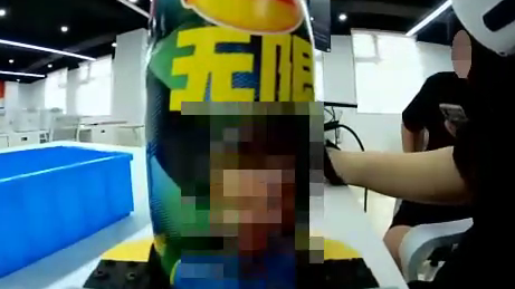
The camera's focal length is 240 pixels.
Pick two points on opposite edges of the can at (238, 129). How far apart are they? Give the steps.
Physical size ≈ 4.8 cm
Endpoints: (146, 129), (308, 129)
Size in the image = 308 - 146 = 162 px
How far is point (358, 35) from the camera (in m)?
4.17
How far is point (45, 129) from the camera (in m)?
1.99
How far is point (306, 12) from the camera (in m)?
0.07
